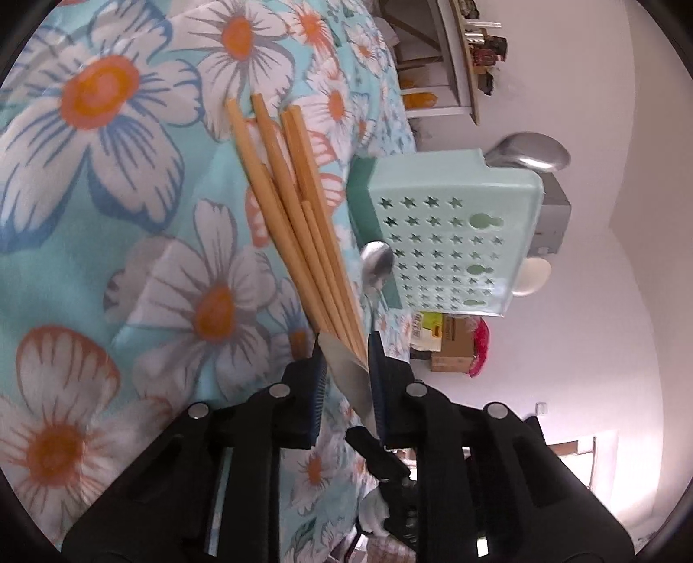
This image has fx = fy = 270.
> please estimate depth for the surface at [413, 344]
(A) 687 centimetres (B) 1438 centimetres (C) 328 centimetres (D) 157 centimetres
(D)
> Estimate the real-world distance between the surface at [545, 358] and the surface at [223, 114].
(A) 239 centimetres (B) 481 centimetres
(A)
> depth check: the surface at [223, 114] beyond the surface at [444, 182]?
(A) No (B) Yes
(A)
> How far from the surface at [413, 344] is the surface at [444, 182]?
(A) 485 centimetres (B) 865 centimetres (C) 272 centimetres (D) 153 centimetres
(D)
> I need to know: is the surface at [376, 210] nearer the camera than the surface at [535, 351] is?
(A) No (B) Yes
(B)
> What's the camera's distance to the surface at [545, 358]?
(A) 60 centimetres (B) 84 centimetres (C) 117 centimetres (D) 165 centimetres
(D)
> Has the surface at [541, 104] got more than 300 centimetres of space between it and the camera?
(A) No (B) Yes
(A)
